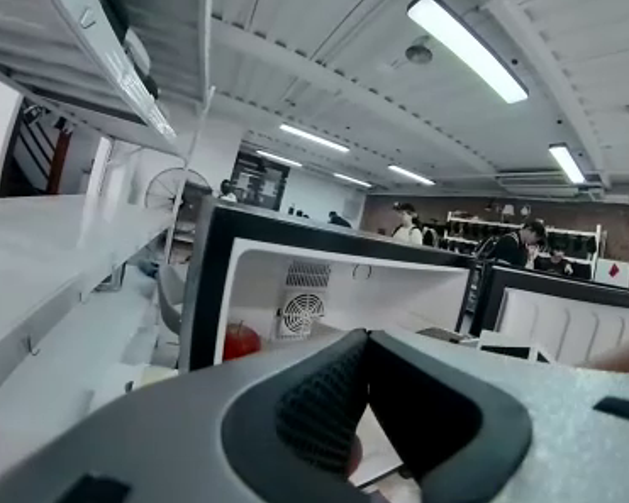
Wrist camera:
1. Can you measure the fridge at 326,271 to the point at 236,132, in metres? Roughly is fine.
4.9 m
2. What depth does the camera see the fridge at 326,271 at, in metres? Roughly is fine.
0.5 m
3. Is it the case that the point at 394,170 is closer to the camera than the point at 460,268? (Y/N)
N
